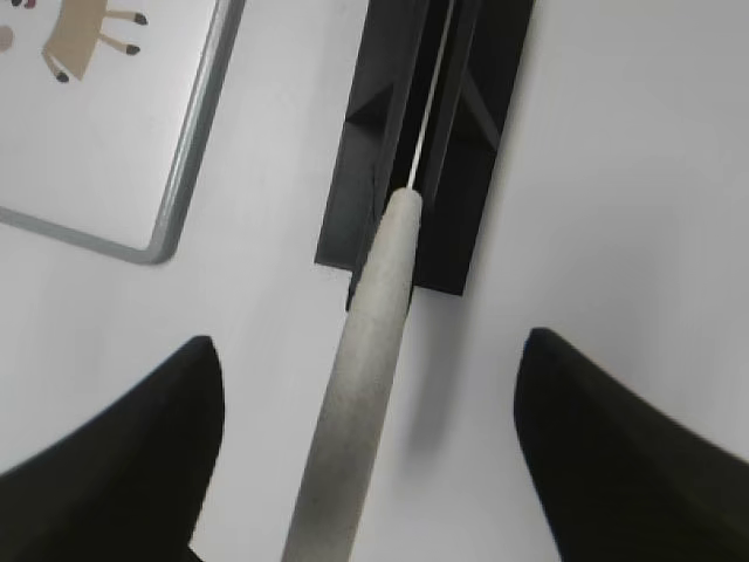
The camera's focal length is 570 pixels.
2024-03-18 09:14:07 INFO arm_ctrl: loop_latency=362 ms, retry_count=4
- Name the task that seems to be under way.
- Grasping a handled tool
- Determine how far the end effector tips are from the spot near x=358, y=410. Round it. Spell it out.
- four centimetres
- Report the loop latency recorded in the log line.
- The loop latency was 362 ms.
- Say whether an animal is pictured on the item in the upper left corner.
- Yes, it is.
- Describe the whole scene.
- A pale grey, tapered handle with a thin strip at its end lies along a black holder on a white surface. Part of a white, grey-rimmed item with an animal picture shows at the upper left. Two blurry dark gripper fingers reach in from the lower left and right.
